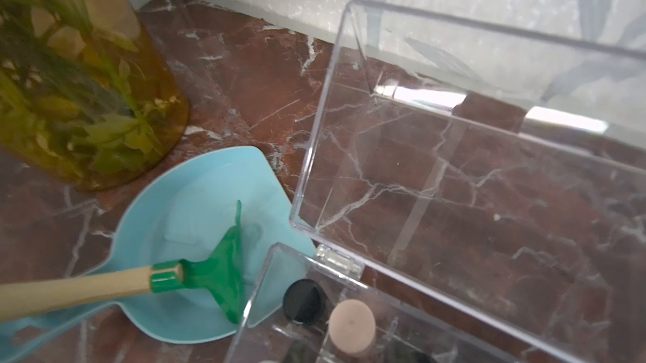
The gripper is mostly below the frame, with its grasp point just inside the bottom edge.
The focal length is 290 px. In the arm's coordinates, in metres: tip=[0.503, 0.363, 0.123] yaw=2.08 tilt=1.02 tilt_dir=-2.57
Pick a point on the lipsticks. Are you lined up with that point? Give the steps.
Lipsticks: pixel (351, 328)
Spot straight below the gripper: (351, 356)
Gap right in the image ≈ 0.001 m
Gap up in the image ≈ 0.010 m
Image right, in the arm's axes = (cos(yaw), sin(yaw)) = (cos(2.08), sin(2.08)) = (-0.487, 0.873)
Image up, in the arm's axes = (-sin(yaw), cos(yaw)) = (-0.873, -0.487)
Move = gap right × image right + gap up × image up = 0.001 × (-0.487, 0.873) + 0.010 × (-0.873, -0.487) = (-0.009, -0.004) m
New position = tip + move = (0.503, 0.363) + (-0.009, -0.004) = (0.494, 0.359) m
Distance to move = √((-0.009)² + (-0.004)²) = 0.010 m
Lined up (within 0.02 m)? 0.010 < 0.02, so yes
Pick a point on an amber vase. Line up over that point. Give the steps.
Amber vase: pixel (55, 62)
Spot straight below the gripper: (351, 356)
Gap right in the image ≈ -0.218 m
Gap up in the image ≈ 0.176 m
Image right, in the arm's axes = (cos(yaw), sin(yaw)) = (cos(2.08), sin(2.08)) = (-0.487, 0.873)
Image up, in the arm's axes = (-sin(yaw), cos(yaw)) = (-0.873, -0.487)
Move = gap right × image right + gap up × image up = -0.218 × (-0.487, 0.873) + 0.176 × (-0.873, -0.487) = (-0.047, -0.276) m
New position = tip + move = (0.503, 0.363) + (-0.047, -0.276) = (0.456, 0.087) m
Distance to move = √((-0.047)² + (-0.276)²) = 0.280 m
Lined up already (within 0.02 m)? 0.280 ≥ 0.02, so no
